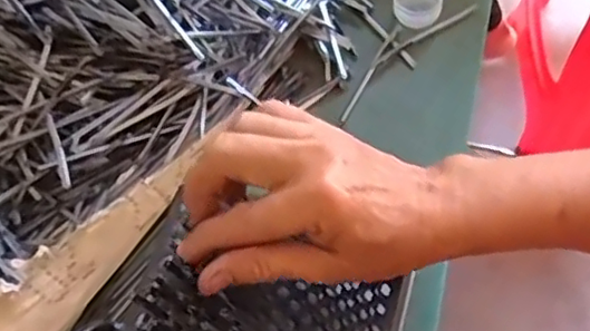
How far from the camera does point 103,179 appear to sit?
50.7 centimetres

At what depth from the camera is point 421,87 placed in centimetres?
53.5

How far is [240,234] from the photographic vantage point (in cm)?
31.1

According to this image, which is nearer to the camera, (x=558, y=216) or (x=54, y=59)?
(x=558, y=216)

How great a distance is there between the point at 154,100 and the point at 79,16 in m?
0.076

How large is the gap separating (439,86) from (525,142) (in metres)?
0.670

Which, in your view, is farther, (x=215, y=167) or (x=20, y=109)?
(x=20, y=109)

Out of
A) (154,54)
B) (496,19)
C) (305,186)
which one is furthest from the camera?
(496,19)

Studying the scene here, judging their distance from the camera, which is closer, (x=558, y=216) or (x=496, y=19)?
(x=558, y=216)

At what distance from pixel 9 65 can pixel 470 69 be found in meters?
0.344

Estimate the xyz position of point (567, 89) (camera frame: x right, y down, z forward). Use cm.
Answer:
(40.7, -11.4, 98.4)

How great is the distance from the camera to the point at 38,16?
0.492 metres

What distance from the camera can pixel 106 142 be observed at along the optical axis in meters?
0.495

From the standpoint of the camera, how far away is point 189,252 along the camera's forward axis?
0.330m

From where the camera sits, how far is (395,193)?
0.311m

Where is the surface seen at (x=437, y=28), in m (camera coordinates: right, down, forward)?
(0.115, -0.110, 0.539)

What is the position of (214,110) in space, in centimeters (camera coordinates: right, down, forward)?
(-6.0, -4.1, 52.8)

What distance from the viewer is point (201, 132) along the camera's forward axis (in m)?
0.491

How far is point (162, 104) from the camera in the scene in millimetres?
519

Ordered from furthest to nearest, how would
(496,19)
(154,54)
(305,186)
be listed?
(496,19) > (154,54) > (305,186)

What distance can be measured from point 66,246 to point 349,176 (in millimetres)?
222

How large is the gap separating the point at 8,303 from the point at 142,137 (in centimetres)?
14.5

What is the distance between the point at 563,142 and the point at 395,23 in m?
0.636
